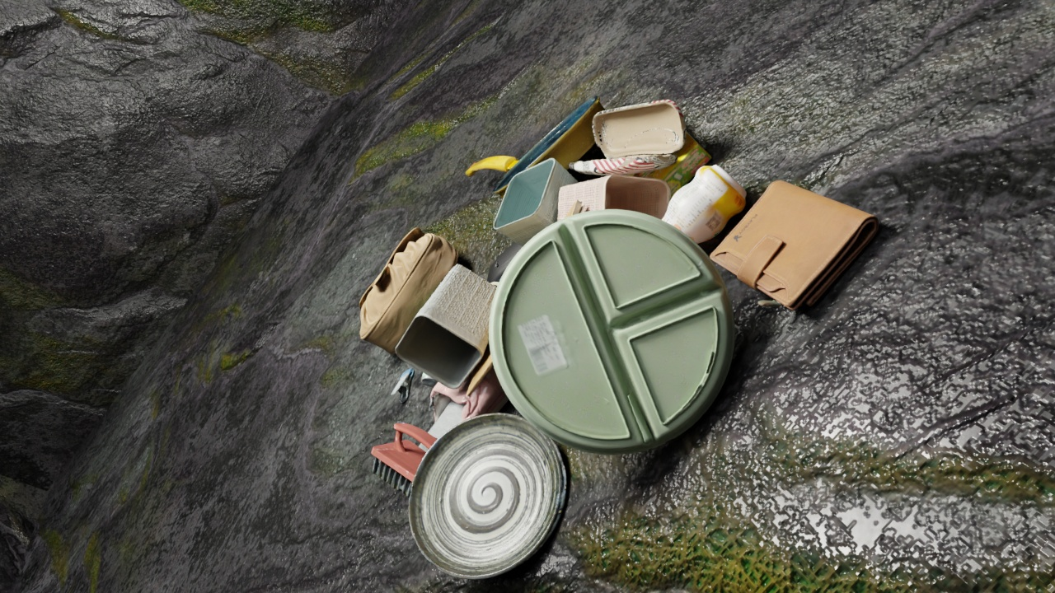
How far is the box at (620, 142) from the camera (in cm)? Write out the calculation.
Endpoints: (569, 165), (683, 145)
Real size ≈ 13.8 cm
Size in the image = sqrt((683 - 569)^2 + (165 - 145)^2) = 116 px
Focal length ≈ 760 px
Distance from the camera = focal length * real size / size in the image = 760 * 13.8 / 116 = 90.4 cm
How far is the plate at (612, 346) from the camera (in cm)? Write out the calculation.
Endpoints: (489, 330), (735, 330)
Real size ≈ 22.6 cm
Size in the image = 735 - 489 = 246 px
Distance from the camera = focal length * real size / size in the image = 760 * 22.6 / 246 = 69.8 cm
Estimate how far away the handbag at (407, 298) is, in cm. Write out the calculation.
Endpoints: (438, 235), (365, 341)
Real size ≈ 20.7 cm
Size in the image = sqrt((438 - 365)^2 + (341 - 235)^2) = 129 px
Distance from the camera = focal length * real size / size in the image = 760 * 20.7 / 129 = 122.0 cm
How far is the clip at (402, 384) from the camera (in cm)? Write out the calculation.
Endpoints: (414, 371), (399, 398)
Real size ≈ 4.8 cm
Size in the image = sqrt((414 - 399)^2 + (398 - 371)^2) = 31 px
Distance from the camera = focal length * real size / size in the image = 760 * 4.8 / 31 = 117.7 cm
